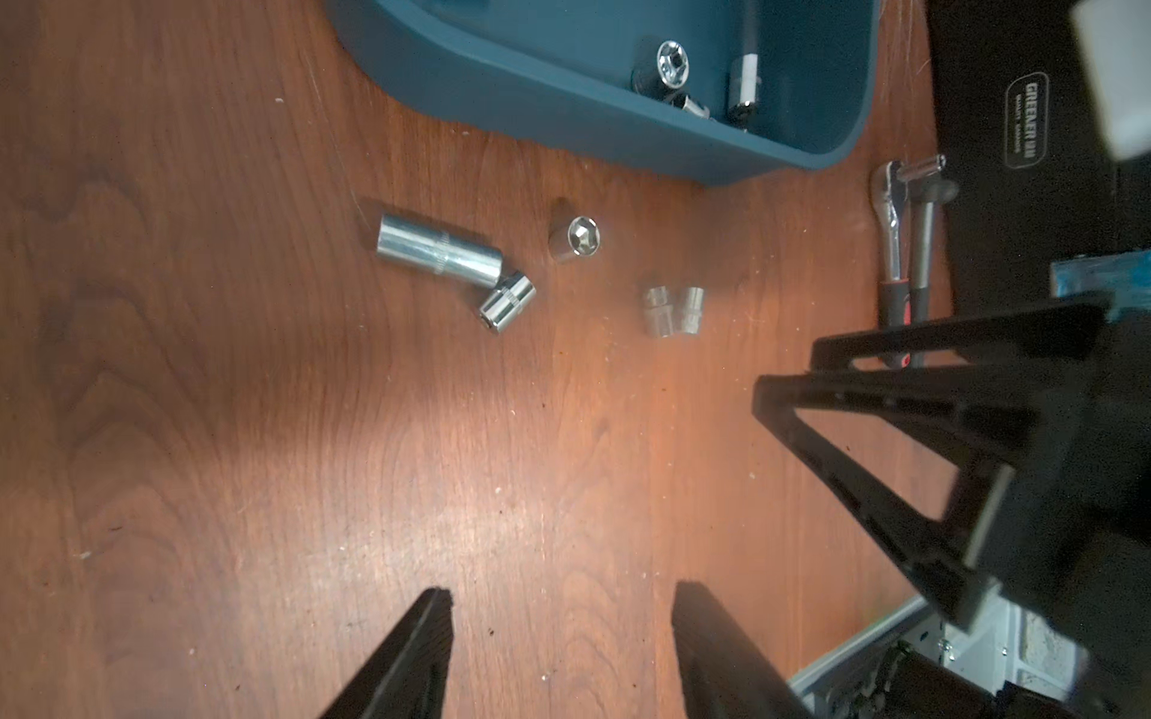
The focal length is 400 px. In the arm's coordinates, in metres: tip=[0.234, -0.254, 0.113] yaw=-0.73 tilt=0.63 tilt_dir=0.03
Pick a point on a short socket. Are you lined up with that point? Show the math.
Short socket: pixel (513, 293)
Where the gripper would land if it went straight down: (465, 470)
Error right in the image ~ 0.018 m
Error up in the image ~ 0.075 m
Image right, in the arm's axes = (cos(yaw), sin(yaw)) = (cos(-0.73), sin(-0.73)) = (0.745, -0.667)
Image up, in the arm's axes = (-sin(yaw), cos(yaw)) = (0.667, 0.745)
Move = error right * image right + error up * image up = 0.018 * (0.745, -0.667) + 0.075 * (0.667, 0.745) = (0.063, 0.044) m
New position = tip + move = (0.234, -0.254) + (0.063, 0.044) = (0.297, -0.210) m
Distance to move = sqrt(0.063**2 + 0.044**2) = 0.077 m
Lined up (within 0.02 m)? 0.077 >= 0.02, so no
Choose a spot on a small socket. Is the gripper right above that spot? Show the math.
Small socket: pixel (657, 301)
Where the gripper would land if it went straight down: (465, 470)
Error right in the image ~ 0.100 m
Error up in the image ~ 0.076 m
Image right, in the arm's axes = (cos(yaw), sin(yaw)) = (cos(-0.73), sin(-0.73)) = (0.745, -0.667)
Image up, in the arm's axes = (-sin(yaw), cos(yaw)) = (0.667, 0.745)
Move = error right * image right + error up * image up = 0.100 * (0.745, -0.667) + 0.076 * (0.667, 0.745) = (0.125, -0.010) m
New position = tip + move = (0.234, -0.254) + (0.125, -0.010) = (0.359, -0.264) m
Distance to move = sqrt(0.125**2 + (-0.010)**2) = 0.125 m
Lined up (within 0.02 m)? 0.125 >= 0.02, so no
